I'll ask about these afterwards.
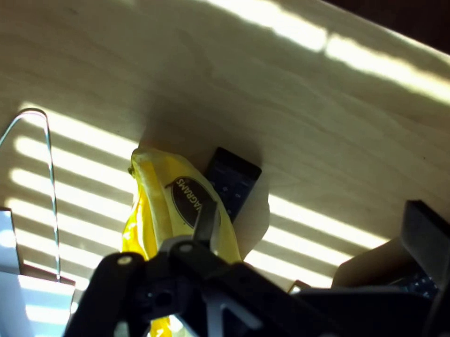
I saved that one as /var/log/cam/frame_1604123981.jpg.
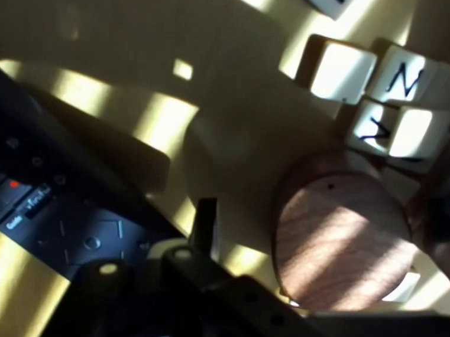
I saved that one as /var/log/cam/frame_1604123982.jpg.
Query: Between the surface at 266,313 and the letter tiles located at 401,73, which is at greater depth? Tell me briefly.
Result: It would be the letter tiles located at 401,73.
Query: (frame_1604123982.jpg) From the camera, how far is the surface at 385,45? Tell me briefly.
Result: The surface at 385,45 sits about 5.7 in away.
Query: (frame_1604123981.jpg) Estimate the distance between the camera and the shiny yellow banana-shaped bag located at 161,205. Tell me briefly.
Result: Depth: 9.7 in.
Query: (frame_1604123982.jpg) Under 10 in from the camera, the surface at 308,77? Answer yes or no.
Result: yes
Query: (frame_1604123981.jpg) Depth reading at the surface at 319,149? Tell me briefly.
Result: About 12.0 in from the camera.
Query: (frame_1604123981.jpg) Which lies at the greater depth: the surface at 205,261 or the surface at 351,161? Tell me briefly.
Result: I think the surface at 351,161.
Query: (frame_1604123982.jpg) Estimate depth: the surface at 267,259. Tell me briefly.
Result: The surface at 267,259 sits about 7.7 in away.
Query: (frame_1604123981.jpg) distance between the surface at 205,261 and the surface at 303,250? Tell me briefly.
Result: About 9.8 in.
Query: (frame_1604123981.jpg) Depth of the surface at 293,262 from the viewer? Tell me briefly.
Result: Roughly 13.4 in.
